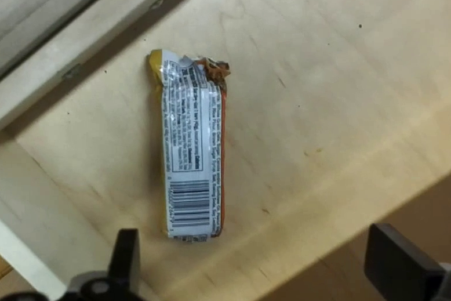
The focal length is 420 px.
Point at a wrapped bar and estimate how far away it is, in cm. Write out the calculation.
Location: (192, 148)
Endpoints: (188, 57), (207, 239)
Size in the image = √((207 - 188)² + (239 - 57)²) = 183 px
Actual size ≈ 11.8 cm
Distance from the camera = focal length · actual size / size in the image = 420 · 11.8 / 183 = 27.1 cm
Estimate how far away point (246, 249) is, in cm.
31.5
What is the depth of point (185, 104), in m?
0.253
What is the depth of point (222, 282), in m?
0.323
